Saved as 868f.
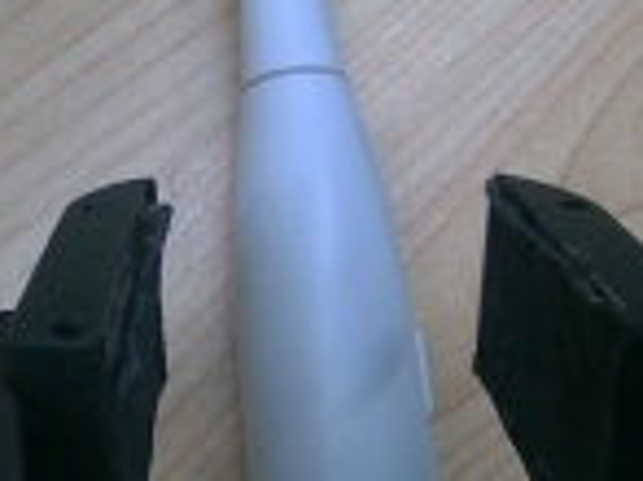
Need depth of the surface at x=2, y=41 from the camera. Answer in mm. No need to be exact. 147 mm.
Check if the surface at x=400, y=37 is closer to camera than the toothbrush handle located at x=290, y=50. No.
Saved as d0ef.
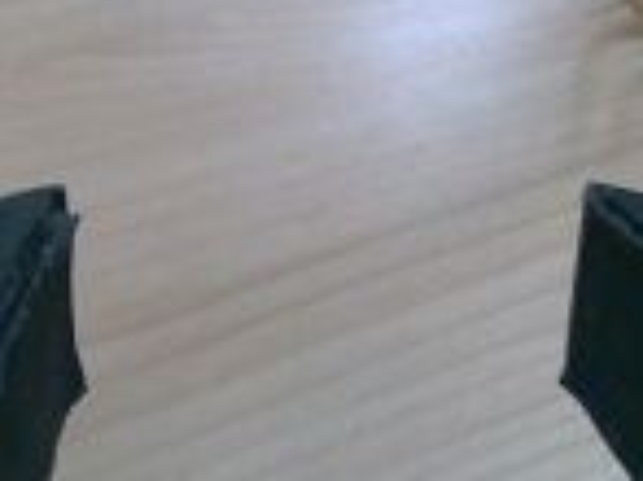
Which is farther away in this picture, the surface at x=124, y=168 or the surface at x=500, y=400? The surface at x=124, y=168.
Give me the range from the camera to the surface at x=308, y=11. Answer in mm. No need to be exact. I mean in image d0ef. 296 mm.
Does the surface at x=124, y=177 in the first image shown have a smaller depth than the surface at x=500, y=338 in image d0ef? Yes.
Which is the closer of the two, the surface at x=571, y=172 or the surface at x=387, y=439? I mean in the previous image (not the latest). The surface at x=387, y=439.
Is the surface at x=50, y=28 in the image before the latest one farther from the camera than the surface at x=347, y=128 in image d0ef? No.
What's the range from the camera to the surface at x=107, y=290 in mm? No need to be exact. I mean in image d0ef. 218 mm.
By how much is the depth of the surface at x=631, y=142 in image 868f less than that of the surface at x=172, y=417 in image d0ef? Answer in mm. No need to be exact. 37 mm.
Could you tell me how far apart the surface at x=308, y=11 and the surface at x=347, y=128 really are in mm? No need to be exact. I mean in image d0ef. 57 mm.
